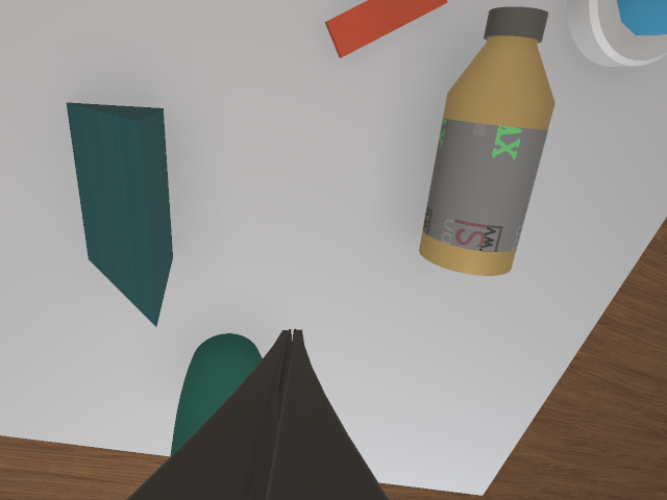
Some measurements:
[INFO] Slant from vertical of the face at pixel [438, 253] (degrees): 24
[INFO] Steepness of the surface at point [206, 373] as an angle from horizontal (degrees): 87
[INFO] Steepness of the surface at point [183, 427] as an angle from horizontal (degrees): 89
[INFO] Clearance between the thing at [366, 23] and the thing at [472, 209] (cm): 2
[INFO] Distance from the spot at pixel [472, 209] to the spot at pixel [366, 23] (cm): 12
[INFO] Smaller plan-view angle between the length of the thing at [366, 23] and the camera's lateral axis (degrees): 25
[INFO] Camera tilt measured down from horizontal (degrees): 64
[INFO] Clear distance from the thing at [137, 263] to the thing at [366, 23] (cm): 10
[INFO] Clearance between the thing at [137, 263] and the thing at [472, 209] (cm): 15
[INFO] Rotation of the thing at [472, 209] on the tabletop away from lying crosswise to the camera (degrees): 84
